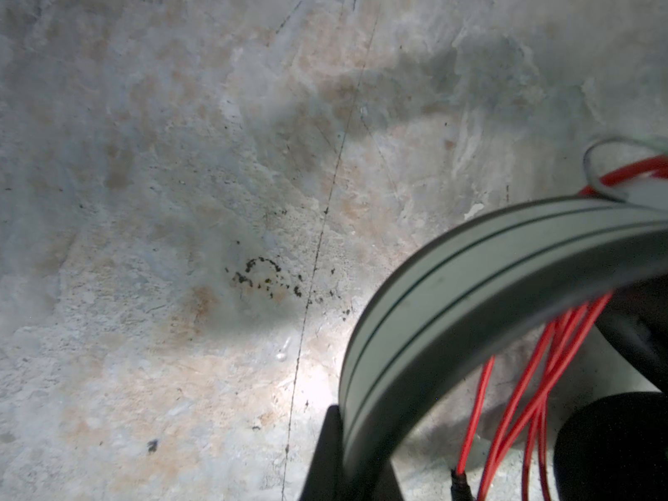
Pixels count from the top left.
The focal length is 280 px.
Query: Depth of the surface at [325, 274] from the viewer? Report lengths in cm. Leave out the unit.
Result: 13.5
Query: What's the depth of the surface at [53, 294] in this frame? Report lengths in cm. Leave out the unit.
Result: 12.4
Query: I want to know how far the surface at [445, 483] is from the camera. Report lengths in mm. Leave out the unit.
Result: 157
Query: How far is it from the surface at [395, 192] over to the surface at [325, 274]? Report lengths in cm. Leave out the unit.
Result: 5.0
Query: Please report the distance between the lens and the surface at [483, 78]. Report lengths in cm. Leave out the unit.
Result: 13.2
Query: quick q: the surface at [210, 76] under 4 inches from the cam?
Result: No
